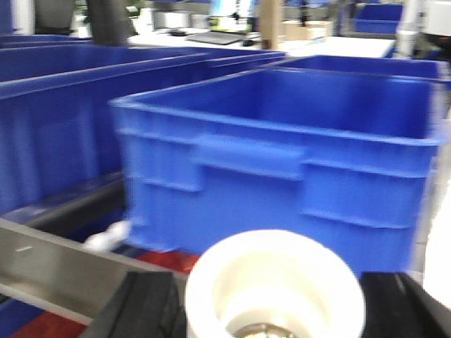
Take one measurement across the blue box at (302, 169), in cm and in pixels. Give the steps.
True size ≈ 30.9 cm
Endpoints: (124, 155), (426, 179)
Size in pixels = √((426 - 124)² + (179 - 155)²) = 303 px
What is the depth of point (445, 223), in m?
0.529
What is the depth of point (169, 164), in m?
0.434
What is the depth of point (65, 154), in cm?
56.2
